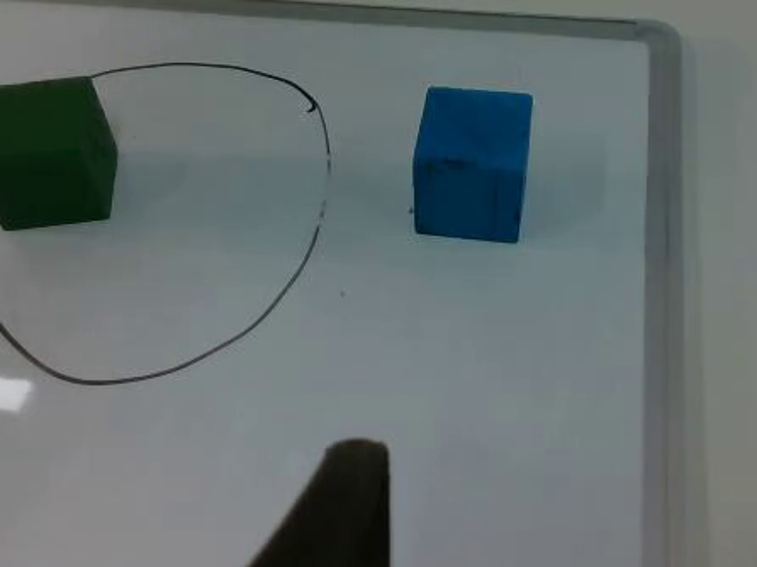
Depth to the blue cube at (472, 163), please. 44.1 cm.
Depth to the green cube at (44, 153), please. 45.6 cm.
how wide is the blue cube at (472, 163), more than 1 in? Yep.
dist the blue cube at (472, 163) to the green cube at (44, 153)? 18.8 cm.
